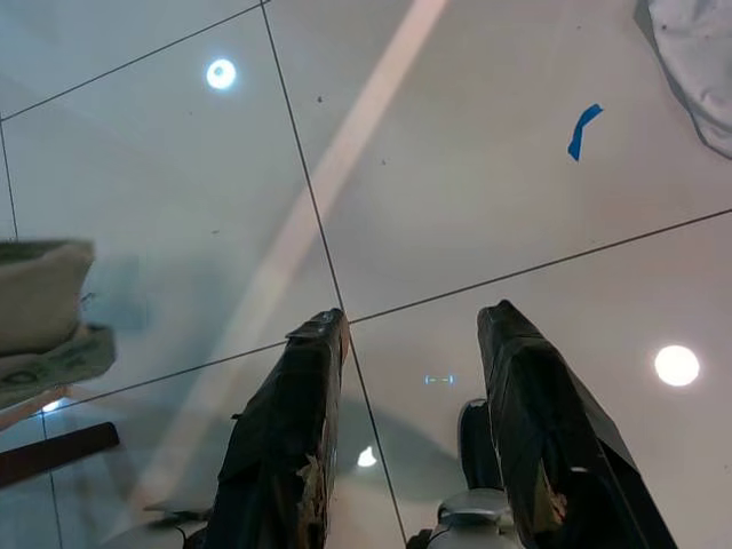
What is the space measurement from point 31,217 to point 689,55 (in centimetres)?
109.8

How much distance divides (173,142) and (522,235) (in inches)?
23.75

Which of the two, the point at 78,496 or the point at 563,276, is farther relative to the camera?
the point at 78,496

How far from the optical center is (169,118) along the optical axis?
81.4 centimetres

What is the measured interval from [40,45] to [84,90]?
14.1 centimetres

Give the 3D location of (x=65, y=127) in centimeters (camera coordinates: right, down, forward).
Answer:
(-56.2, -27.2, 85.9)

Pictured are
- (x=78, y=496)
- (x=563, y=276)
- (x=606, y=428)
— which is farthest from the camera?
(x=78, y=496)

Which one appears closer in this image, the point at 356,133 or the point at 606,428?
the point at 606,428

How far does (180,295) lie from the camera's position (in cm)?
78.4

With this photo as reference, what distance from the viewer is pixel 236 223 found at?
766mm

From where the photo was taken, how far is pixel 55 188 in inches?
33.69

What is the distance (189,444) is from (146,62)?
67.2 cm

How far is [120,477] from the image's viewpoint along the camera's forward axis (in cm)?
78.9

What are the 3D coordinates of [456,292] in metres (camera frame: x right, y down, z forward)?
(0.126, 0.027, 0.672)

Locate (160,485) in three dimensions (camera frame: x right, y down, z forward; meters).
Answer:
(-0.347, 0.352, 0.776)

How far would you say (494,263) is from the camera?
0.665 m

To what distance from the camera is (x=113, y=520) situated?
789 mm

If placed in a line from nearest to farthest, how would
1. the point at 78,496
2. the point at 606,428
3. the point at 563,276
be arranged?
the point at 606,428, the point at 563,276, the point at 78,496

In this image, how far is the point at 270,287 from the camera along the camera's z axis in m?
0.741

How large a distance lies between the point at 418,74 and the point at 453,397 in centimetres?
48.9

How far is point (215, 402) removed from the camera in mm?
757

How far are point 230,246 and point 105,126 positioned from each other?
1.129 ft

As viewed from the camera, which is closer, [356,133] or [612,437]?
[612,437]
